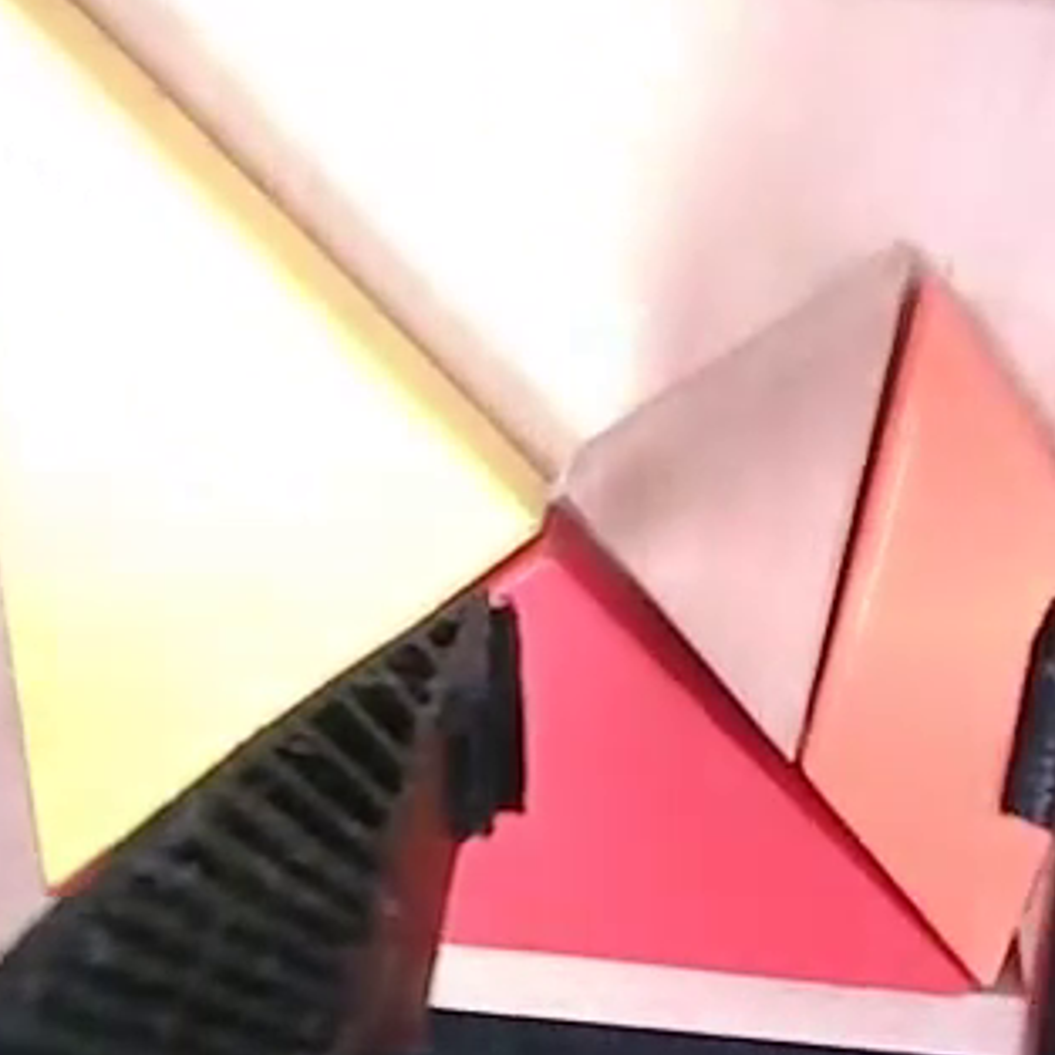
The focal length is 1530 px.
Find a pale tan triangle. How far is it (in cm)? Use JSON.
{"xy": [722, 497], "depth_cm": 13.9}
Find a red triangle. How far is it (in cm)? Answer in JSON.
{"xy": [669, 844], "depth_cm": 15.1}
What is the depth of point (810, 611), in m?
0.143
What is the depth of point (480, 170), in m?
0.129
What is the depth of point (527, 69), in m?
0.125
